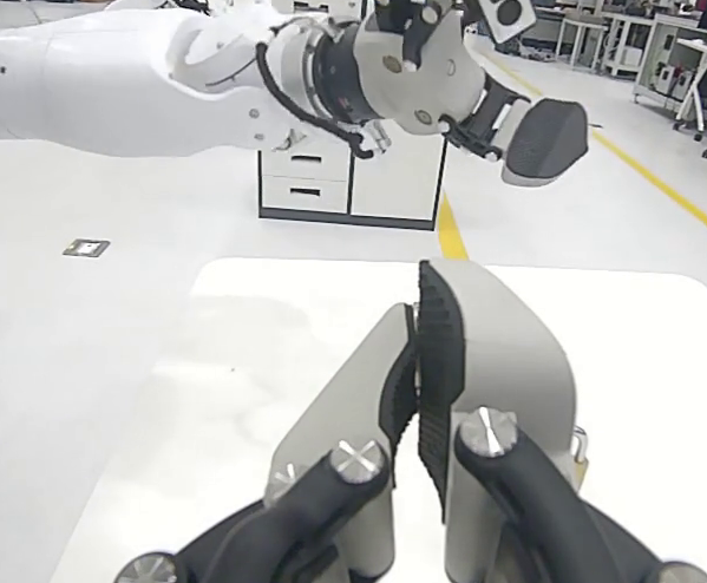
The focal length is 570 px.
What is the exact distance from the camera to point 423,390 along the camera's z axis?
13.5 cm

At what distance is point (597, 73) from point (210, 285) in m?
6.922

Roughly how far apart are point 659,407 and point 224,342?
40.4 cm

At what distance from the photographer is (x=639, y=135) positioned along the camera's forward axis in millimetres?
4499

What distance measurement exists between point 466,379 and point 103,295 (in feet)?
6.823

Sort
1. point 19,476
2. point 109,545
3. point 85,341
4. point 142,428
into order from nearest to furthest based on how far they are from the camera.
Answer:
1. point 109,545
2. point 142,428
3. point 19,476
4. point 85,341

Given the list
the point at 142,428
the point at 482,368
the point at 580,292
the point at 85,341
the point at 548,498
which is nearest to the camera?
the point at 548,498

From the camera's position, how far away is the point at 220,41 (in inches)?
16.84

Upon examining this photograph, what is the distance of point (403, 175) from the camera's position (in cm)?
241.5

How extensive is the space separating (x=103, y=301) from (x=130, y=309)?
0.111 meters

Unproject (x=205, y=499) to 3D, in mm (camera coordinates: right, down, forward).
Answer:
(-96, 139, 391)

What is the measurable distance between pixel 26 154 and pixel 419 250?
2.343 metres

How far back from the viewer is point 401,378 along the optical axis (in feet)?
0.415

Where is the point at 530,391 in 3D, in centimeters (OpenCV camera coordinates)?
(3.6, 1.9, 10.8)

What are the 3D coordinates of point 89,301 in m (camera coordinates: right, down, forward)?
(-0.869, 0.019, 1.956)

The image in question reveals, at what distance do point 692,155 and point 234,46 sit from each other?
4.746 m

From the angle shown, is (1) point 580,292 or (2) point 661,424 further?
(1) point 580,292

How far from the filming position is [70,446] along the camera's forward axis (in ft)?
4.560

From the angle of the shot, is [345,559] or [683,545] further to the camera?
[683,545]

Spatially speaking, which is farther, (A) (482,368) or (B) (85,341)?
(B) (85,341)

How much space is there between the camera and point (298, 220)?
2626 mm

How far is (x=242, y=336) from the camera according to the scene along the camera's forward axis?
0.558 metres

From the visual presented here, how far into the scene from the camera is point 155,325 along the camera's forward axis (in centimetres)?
185.8
